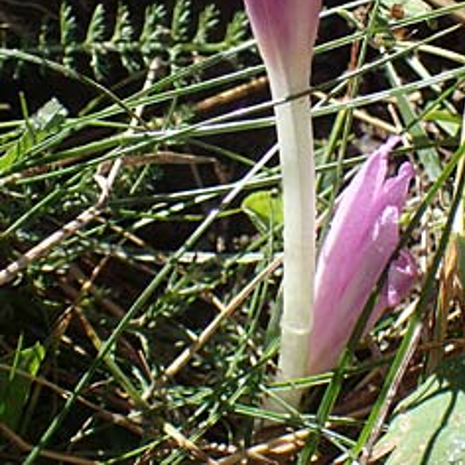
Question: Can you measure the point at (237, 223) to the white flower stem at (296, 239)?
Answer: 9.1 centimeters.

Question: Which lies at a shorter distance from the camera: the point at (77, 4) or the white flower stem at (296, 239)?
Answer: The white flower stem at (296, 239).

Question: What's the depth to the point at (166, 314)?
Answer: 44.8 centimeters.

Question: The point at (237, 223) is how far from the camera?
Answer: 49.4 centimeters.

